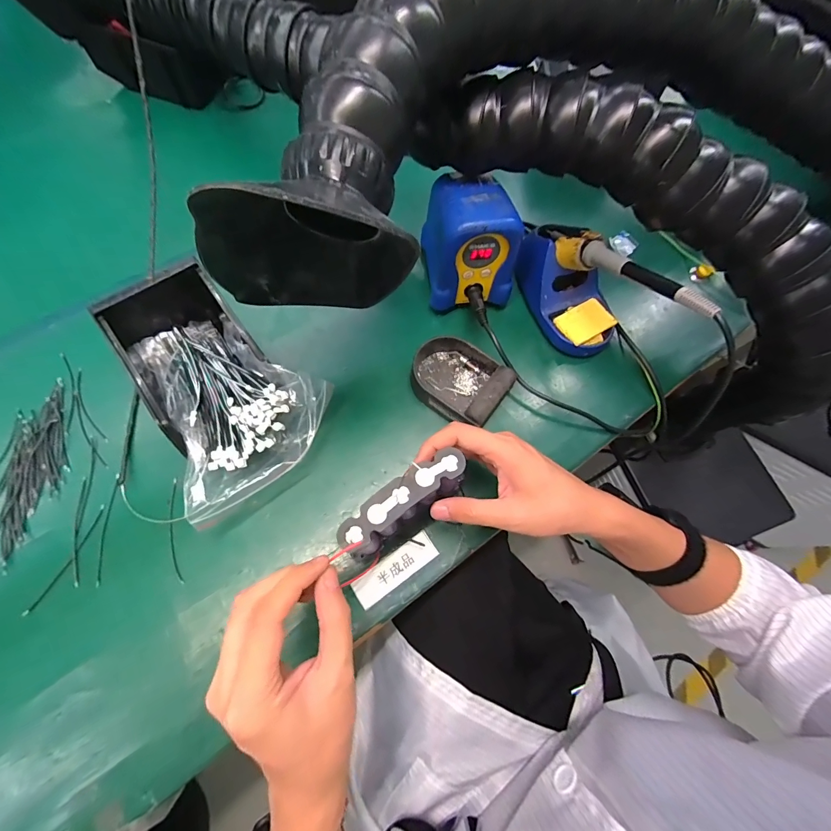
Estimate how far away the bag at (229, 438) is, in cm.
36.8
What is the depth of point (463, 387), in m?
0.381
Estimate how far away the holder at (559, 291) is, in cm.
42.4
